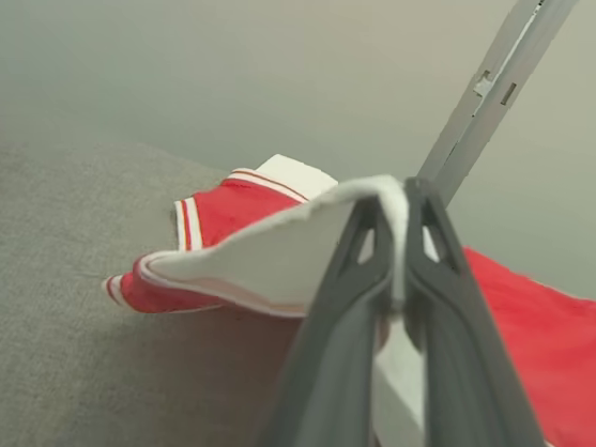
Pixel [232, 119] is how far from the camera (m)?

I'd say 0.726 m.

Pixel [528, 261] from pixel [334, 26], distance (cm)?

It comes to 51.0 cm.

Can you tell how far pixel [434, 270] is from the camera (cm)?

Somewhere near 8.2 cm.

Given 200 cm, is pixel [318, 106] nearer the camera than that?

Yes.

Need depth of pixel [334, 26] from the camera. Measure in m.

Estimated at 0.656 m.

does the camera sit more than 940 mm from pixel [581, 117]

No.

